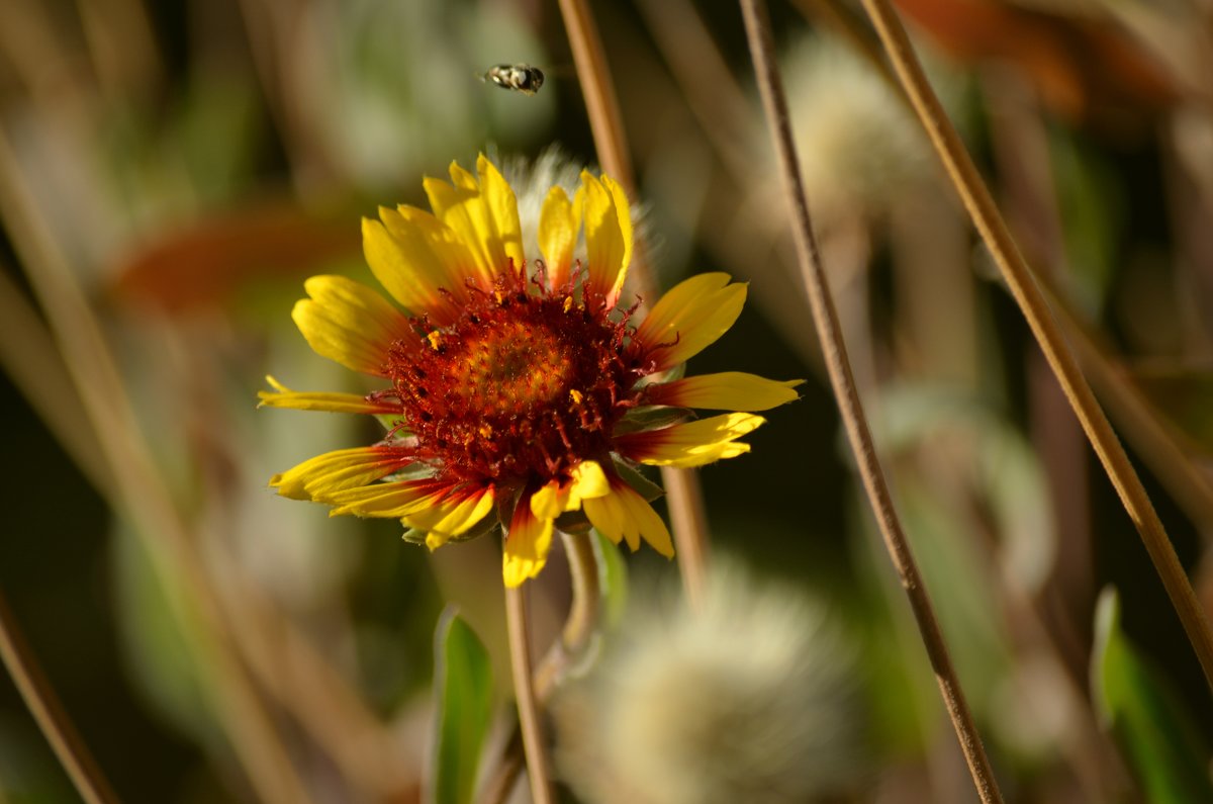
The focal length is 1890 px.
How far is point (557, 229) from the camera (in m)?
0.228
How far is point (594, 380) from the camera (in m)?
0.234
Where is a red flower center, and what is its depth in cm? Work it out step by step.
Location: (517, 382)
Opposite edges: (400, 415), (636, 356)
Size in the image = √((636 − 400)² + (415 − 356)²) = 243 px
Real size ≈ 3.0 cm
Distance = focal length × real size ÷ size in the image = 1890 × 3.0 ÷ 243 = 23.3 cm
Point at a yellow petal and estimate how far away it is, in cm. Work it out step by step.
Location: (724, 392)
Opposite edges: (648, 392), (795, 391)
Size in the image = √((795 − 648)² + (392 − 391)²) = 147 px
Real size ≈ 1.6 cm
Distance = focal length × real size ÷ size in the image = 1890 × 1.6 ÷ 147 = 20.6 cm
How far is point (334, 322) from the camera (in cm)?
22.8
